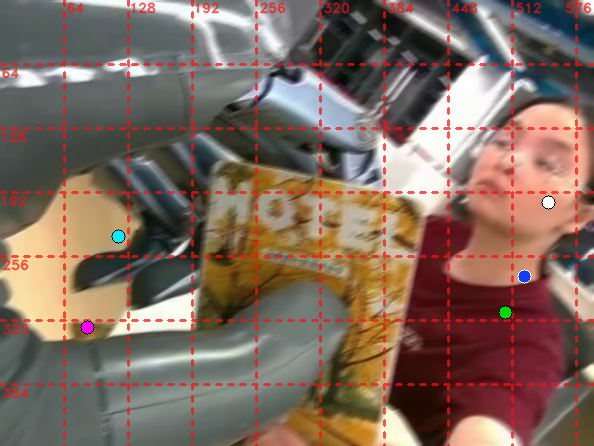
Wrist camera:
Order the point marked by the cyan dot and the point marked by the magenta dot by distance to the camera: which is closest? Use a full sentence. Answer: In this photo, of the point marked by the cyan dot and the point marked by the magenta dot, the one closer to the camera is the point marked by the magenta dot.
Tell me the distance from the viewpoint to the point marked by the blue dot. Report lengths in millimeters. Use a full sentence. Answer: The point marked by the blue dot has a depth from the camera of 678 mm.
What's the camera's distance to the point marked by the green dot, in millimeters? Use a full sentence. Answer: The estimated depth of the point marked by the green dot from the camera is 653 mm.
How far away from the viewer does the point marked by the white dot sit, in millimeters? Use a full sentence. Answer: The depth of the point marked by the white dot is 619 mm.
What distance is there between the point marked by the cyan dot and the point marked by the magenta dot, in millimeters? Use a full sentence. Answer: distance from the point marked by the cyan dot to the point marked by the magenta dot is roughly 171 mm
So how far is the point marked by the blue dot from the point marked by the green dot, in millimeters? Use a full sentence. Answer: Going straight from the point marked by the blue dot to the point marked by the green dot covers 67 mm.
